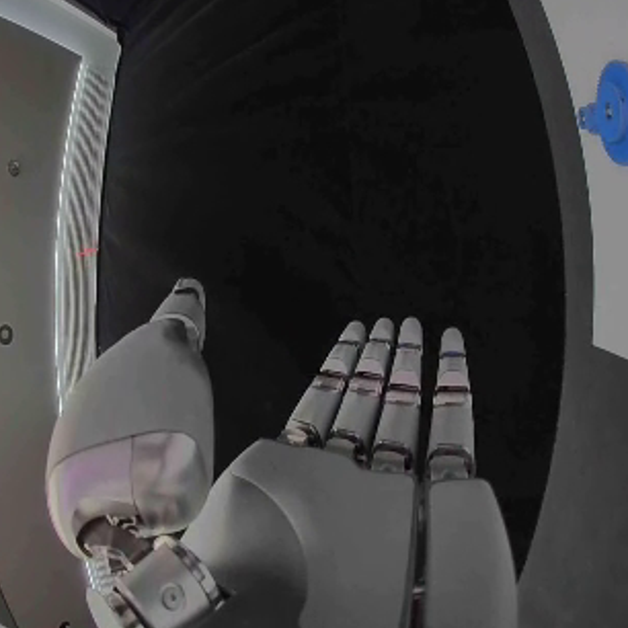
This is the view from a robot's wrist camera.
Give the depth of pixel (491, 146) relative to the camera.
About 0.475 meters from the camera.
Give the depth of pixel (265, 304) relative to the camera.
About 0.702 meters from the camera.
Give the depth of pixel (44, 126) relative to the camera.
About 0.764 meters from the camera.
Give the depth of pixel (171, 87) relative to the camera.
About 0.830 meters from the camera.
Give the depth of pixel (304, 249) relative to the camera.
About 0.650 meters from the camera.
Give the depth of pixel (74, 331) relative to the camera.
About 1.064 meters from the camera.
